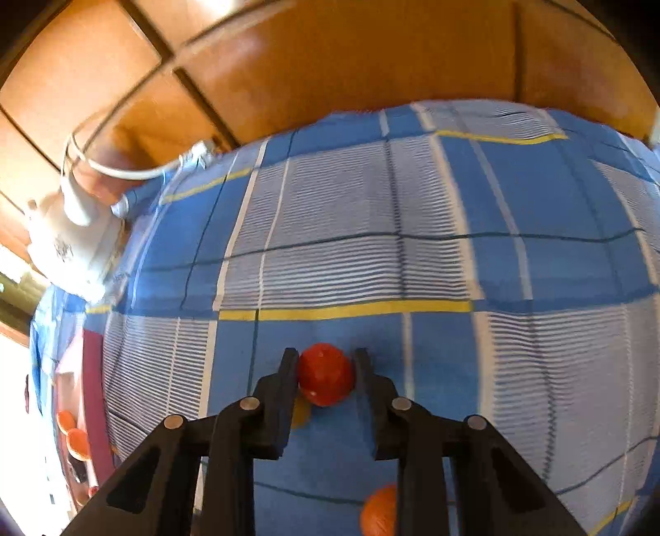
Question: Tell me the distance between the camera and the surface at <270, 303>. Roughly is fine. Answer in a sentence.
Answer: From the viewpoint of this photo, the surface at <270, 303> is 16 centimeters away.

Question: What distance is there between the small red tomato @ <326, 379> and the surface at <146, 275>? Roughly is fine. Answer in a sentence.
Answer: The actual distance between the small red tomato @ <326, 379> and the surface at <146, 275> is close to 23 centimeters.

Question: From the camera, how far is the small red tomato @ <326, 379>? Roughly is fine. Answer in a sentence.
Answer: Looking through the camera, the small red tomato @ <326, 379> is about 10 centimeters away.

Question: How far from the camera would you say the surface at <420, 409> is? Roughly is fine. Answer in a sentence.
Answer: Measured from the camera, the surface at <420, 409> is 7 centimeters away.

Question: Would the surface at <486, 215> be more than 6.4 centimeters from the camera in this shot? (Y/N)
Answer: Y.

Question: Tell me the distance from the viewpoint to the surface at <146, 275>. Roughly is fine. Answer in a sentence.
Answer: The range from the camera to the surface at <146, 275> is 22 centimeters.

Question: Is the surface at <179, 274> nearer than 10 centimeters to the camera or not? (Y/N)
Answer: N.

